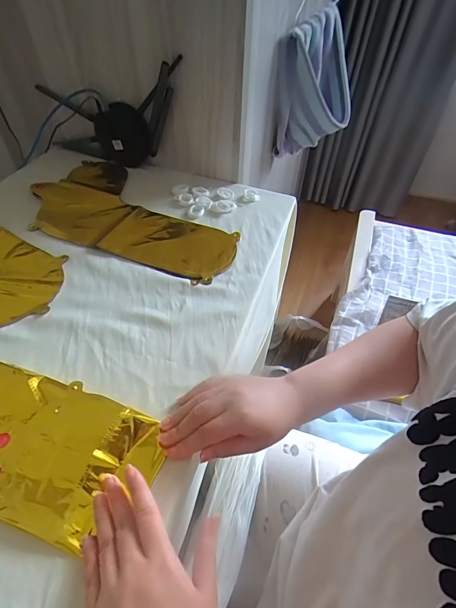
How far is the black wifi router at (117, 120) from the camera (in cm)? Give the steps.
Endpoints: (36, 88), (173, 88)
Actual span ≈ 26.5 cm
Apparent span = 173 − 36 = 137 px
Focal length ≈ 340 px
Distance = focal length × actual span / apparent span = 340 × 26.5 / 137 = 65.8 cm
